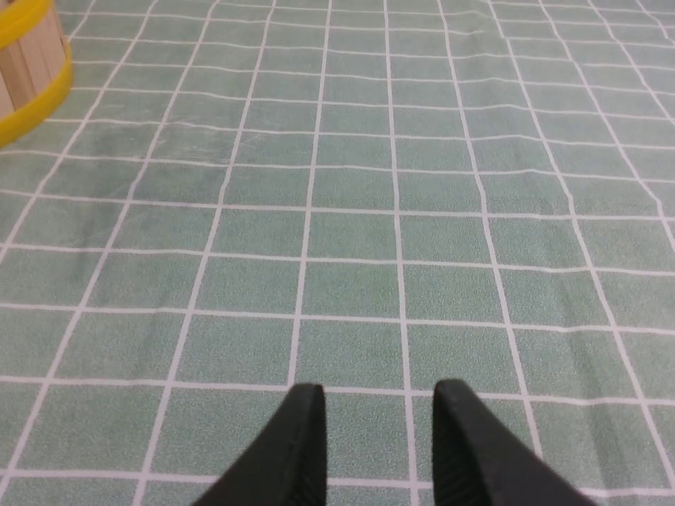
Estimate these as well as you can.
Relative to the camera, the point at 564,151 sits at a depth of 39.6 centimetres.
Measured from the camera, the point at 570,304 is 29.7 centimetres away.
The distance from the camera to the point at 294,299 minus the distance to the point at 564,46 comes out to -21.6 centimetres.
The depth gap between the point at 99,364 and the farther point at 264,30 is 25.3 centimetres.
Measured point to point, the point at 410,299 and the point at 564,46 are 32.0 centimetres apart.
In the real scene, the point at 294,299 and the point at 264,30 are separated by 30.3 centimetres, point to point.
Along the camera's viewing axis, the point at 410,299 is 29.9 centimetres out.
